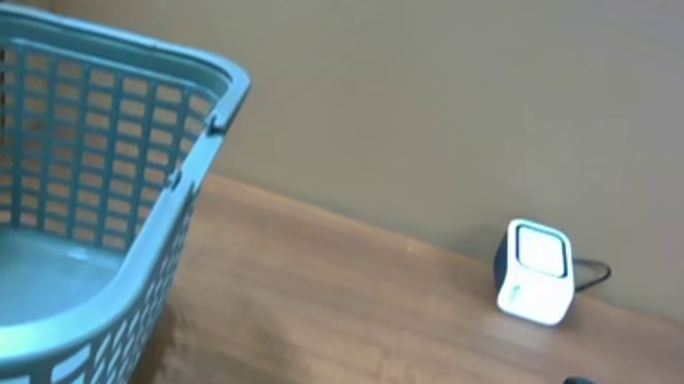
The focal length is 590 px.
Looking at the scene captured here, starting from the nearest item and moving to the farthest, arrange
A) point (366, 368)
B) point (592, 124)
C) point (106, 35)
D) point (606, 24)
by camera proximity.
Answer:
1. point (106, 35)
2. point (366, 368)
3. point (606, 24)
4. point (592, 124)

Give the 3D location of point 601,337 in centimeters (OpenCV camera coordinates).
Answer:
(34.4, 19.6, 84.4)

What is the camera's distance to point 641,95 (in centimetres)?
82.9

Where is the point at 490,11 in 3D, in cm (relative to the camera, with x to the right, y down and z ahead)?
(19.0, -23.5, 80.9)

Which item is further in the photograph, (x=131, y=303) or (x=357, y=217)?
(x=357, y=217)

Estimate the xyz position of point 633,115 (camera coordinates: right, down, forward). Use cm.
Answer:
(38.1, -10.1, 84.1)

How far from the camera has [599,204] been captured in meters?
0.902

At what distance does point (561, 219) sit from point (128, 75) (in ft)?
2.157

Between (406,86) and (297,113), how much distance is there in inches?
6.60

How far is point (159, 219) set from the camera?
301mm

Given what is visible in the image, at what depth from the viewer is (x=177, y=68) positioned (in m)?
0.558

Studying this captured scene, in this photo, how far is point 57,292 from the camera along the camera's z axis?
57.4 centimetres

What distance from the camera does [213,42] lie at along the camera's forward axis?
0.880 m

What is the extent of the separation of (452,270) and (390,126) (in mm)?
229

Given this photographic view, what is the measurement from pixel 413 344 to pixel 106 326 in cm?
53.8

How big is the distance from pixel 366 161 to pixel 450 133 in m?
0.130

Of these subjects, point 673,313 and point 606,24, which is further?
point 673,313

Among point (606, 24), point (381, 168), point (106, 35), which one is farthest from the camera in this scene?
point (381, 168)

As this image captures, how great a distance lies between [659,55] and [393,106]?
0.335 metres

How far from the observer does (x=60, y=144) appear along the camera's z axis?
1.940 feet

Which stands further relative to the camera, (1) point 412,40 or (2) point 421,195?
(2) point 421,195

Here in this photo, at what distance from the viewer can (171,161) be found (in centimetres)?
59.0

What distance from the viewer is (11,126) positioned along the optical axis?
0.579 metres
